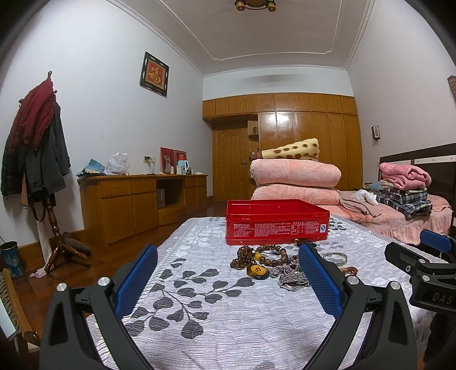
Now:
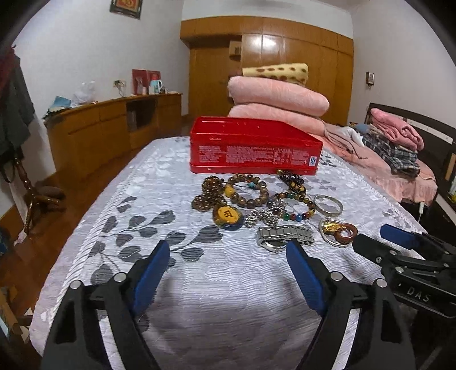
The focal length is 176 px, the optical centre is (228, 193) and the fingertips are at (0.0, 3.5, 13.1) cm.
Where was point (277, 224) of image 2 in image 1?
[294, 274]
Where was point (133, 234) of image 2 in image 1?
[187, 281]
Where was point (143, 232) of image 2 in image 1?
[195, 280]
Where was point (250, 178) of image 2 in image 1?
[273, 246]
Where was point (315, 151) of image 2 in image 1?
[324, 220]
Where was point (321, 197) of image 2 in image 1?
[330, 254]
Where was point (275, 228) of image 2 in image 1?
[292, 275]
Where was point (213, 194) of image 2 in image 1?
[246, 258]
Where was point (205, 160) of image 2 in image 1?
[238, 235]
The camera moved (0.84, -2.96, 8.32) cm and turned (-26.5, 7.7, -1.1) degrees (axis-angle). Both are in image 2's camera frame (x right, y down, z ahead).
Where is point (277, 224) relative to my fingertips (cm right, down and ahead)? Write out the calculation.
Match in image 1: (294, 274)
Lens distortion: too large to triangulate
Depth ≈ 19.3 cm
Right of the camera ≈ 5.7 cm
Down from the camera ≈ 3.5 cm
From the fingertips = (right, down, depth) - fingertips = (5.7, 3.5, 19.3) - (0.0, 3.5, 13.1) = (5.7, 0.0, 6.2) cm
Between the fingers? no
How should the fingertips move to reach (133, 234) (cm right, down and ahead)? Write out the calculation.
Match in image 1: (187, 281)
Lens distortion: too large to triangulate
Depth ≈ 16.3 cm
Right of the camera ≈ -10.0 cm
Down from the camera ≈ 4.3 cm
From the fingertips = (right, down, depth) - fingertips = (-10.0, 4.3, 16.3) - (0.0, 3.5, 13.1) = (-10.0, 0.8, 3.2) cm
Between the fingers? no
